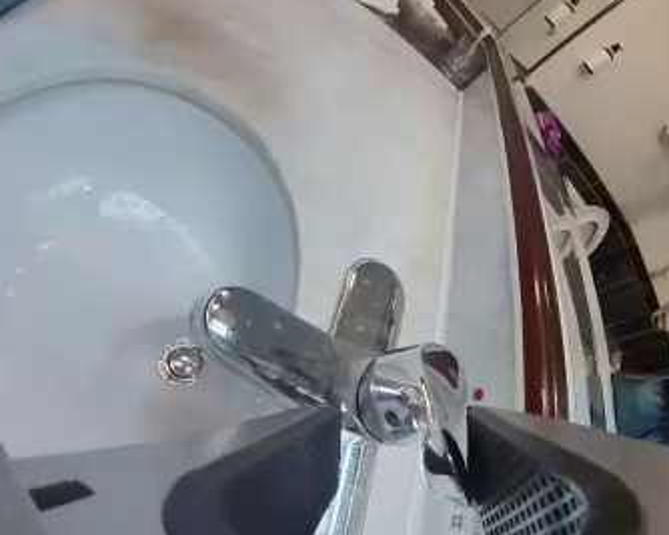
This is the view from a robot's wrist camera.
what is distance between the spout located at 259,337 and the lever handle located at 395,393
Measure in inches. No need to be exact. Roughly 3 inches
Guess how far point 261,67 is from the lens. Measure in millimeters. Roughly 341 millimeters
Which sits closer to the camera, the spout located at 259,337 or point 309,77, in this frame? The spout located at 259,337
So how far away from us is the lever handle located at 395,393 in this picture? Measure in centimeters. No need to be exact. Roughly 15 centimeters
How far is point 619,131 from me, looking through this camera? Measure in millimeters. Roughly 925 millimeters
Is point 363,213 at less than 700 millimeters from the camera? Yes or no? Yes
